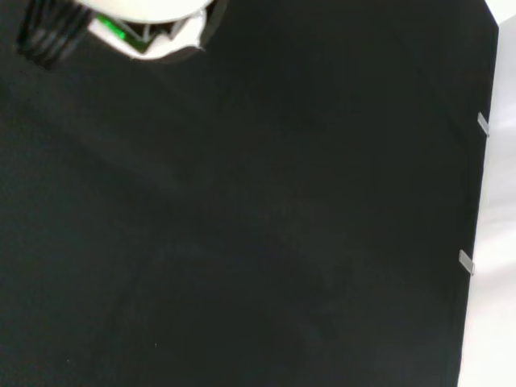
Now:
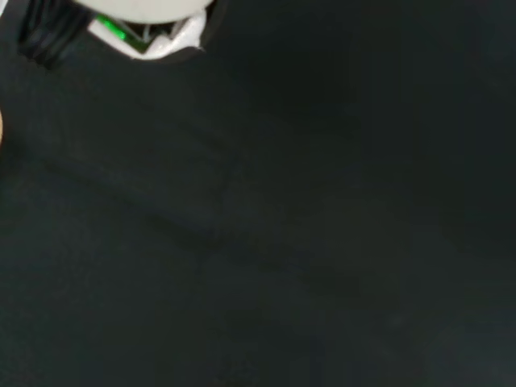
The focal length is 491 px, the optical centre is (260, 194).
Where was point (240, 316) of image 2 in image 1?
[189, 286]
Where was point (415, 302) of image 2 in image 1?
[347, 293]
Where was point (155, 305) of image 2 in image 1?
[109, 264]
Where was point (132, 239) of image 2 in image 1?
[96, 195]
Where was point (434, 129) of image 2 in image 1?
[389, 134]
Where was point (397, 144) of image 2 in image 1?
[355, 143]
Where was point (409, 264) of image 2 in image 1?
[348, 258]
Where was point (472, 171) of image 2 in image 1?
[414, 179]
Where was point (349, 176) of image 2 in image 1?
[308, 166]
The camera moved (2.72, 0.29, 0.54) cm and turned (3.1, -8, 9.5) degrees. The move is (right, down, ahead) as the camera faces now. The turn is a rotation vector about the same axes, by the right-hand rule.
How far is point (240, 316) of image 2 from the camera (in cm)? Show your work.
Same point in image 1: (189, 286)
Lens distortion: small
Corrected for the turn = (189, 286) rotated by (-3.1, 8, -9.5) degrees = (276, 318)
Shift in x = 276 - 240 = 36 px
Pixels from centre = 276 - 260 = 16 px
Depth = (focal length · move right - pixels from centre · move ahead) / shift = (491 · 2.72 - 16 · 0.54) / 36 = (1335.52 - 8.64) / 36 = 1326.88 / 36 = 36.9 cm
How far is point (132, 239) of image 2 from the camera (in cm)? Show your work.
Same point in image 1: (96, 195)
Lens distortion: small
Corrected for the turn = (96, 195) rotated by (-3.1, 8, -9.5) degrees = (173, 242)
Shift in x = 173 - 132 = 41 px
Pixels from centre = 173 - 260 = -87 px
Depth = (focal length · move right - pixels from centre · move ahead) / shift = (491 · 2.72 - (-87) · 0.54) / 41 = (1335.52 - (-46.98)) / 41 = 1382.5 / 41 = 33.7 cm
